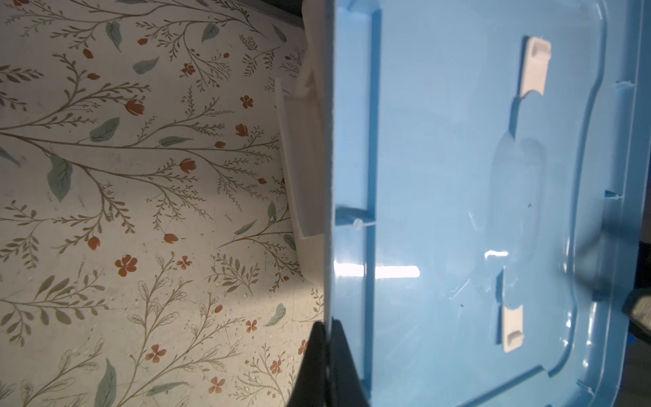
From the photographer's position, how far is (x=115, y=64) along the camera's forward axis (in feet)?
0.788

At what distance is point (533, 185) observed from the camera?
0.148m

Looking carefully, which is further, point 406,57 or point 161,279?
point 161,279

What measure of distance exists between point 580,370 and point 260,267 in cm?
29.9

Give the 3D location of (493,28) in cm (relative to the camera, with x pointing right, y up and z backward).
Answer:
(8.7, 8.5, -11.8)

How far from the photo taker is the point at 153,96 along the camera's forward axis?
0.251 metres

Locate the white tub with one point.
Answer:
(306, 158)

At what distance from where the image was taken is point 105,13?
0.808 feet

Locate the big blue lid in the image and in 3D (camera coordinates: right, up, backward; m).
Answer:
(475, 176), at (0.082, 0.014, -0.125)

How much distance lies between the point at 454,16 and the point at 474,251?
114mm

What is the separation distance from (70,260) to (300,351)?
0.231 metres

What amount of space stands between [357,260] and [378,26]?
9.0cm

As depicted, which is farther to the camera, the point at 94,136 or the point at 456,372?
the point at 94,136

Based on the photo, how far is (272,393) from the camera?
9.51 inches

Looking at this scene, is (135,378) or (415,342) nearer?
(415,342)

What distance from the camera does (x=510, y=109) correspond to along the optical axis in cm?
13.1

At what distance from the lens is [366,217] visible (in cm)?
9.9

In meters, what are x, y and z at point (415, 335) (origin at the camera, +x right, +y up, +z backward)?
(0.046, -0.064, -0.118)

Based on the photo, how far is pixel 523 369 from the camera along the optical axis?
0.521ft
